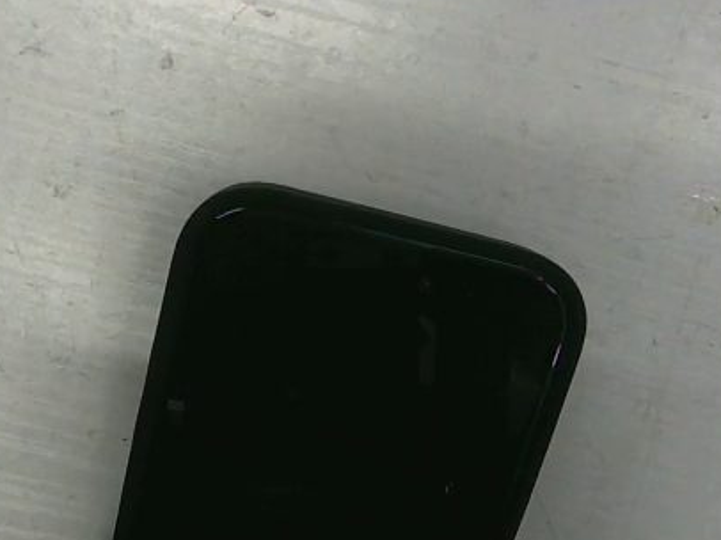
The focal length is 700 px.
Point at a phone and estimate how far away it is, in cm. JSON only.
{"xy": [357, 373], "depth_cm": 12.1}
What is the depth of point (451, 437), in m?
0.123
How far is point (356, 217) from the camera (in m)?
0.116
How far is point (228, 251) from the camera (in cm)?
11.7
